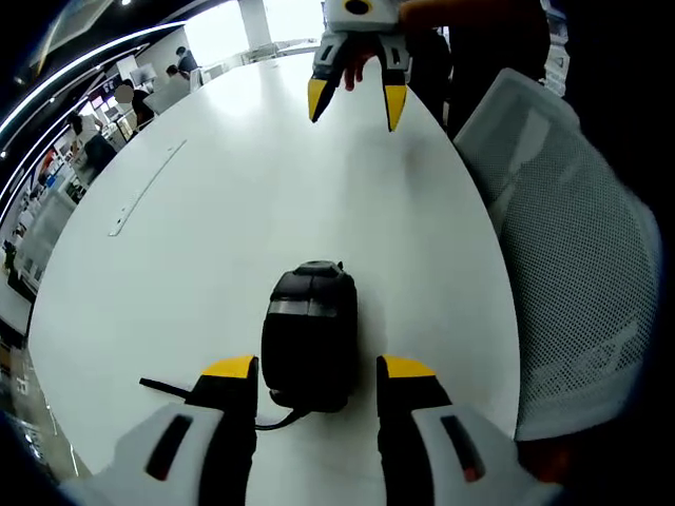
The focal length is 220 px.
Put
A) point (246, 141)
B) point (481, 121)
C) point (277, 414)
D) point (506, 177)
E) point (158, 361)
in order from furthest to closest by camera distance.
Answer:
point (246, 141) → point (481, 121) → point (506, 177) → point (158, 361) → point (277, 414)

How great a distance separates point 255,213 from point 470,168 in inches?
13.35

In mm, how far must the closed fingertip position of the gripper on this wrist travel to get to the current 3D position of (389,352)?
63

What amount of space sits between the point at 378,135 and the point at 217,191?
0.266 metres

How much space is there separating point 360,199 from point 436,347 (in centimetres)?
17.2

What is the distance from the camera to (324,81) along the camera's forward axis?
0.181 meters

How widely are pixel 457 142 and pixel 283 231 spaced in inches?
13.52

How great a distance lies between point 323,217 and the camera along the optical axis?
234mm

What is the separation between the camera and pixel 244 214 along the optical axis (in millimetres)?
247

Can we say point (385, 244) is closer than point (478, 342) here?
No

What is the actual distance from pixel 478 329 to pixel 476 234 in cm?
10.8

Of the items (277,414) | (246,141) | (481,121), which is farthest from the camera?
(246,141)

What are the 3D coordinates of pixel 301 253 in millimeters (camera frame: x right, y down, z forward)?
(-29, -4, 213)

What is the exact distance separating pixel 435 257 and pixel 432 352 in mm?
91

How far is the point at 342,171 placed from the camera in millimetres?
275

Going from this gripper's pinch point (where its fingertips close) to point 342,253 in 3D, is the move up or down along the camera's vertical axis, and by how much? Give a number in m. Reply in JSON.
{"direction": "up", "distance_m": 0.063}

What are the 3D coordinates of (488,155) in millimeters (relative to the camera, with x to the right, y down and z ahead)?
(247, -160, 258)

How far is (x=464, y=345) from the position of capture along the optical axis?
0.505ft

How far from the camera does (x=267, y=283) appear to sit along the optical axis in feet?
0.651

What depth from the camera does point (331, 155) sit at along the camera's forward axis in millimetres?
297

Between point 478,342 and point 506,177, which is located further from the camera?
point 506,177

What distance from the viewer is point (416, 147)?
11.93 inches

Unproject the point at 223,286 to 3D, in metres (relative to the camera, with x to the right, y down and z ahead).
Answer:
(-0.106, 0.028, 0.200)

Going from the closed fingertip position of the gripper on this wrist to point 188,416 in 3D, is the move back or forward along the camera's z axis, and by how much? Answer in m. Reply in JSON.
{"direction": "back", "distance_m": 0.068}

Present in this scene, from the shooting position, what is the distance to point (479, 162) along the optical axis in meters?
0.279

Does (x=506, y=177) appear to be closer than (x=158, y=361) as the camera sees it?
No

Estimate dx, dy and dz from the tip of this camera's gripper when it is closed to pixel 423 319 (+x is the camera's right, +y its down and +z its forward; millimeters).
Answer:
(74, -7, 55)
